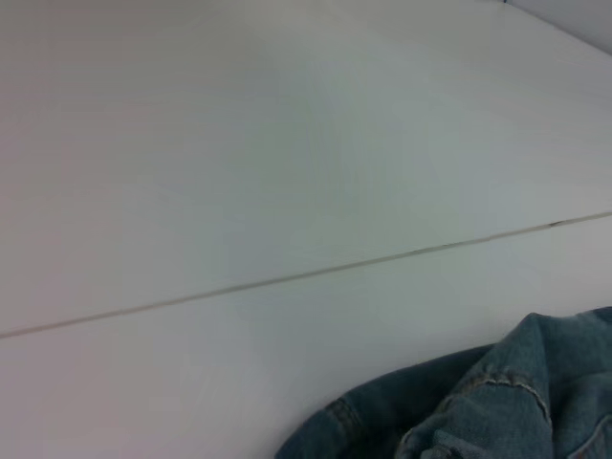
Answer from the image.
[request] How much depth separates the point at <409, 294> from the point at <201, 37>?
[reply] 0.297 meters more distance.
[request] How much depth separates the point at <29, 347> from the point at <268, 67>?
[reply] 0.338 meters more distance.
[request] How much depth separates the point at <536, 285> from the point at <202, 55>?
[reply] 0.227 meters more distance.
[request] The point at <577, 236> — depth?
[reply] Estimated at 0.466 meters.
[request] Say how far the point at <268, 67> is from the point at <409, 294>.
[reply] About 0.358 meters.
